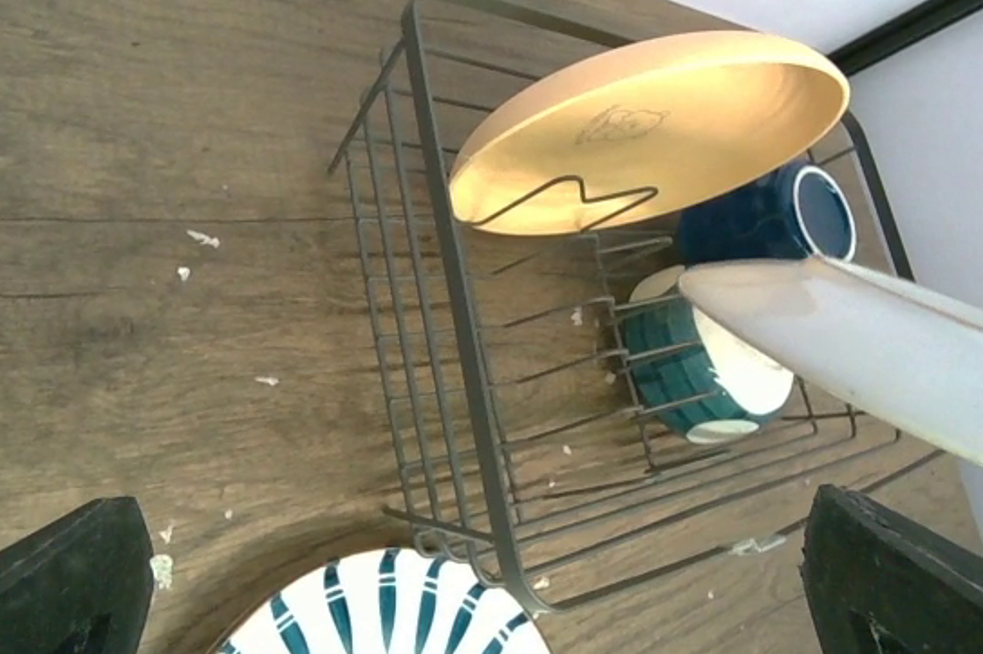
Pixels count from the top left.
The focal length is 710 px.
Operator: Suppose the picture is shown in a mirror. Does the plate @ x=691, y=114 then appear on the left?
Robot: yes
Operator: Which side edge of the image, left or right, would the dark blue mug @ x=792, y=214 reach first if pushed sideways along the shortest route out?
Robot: right
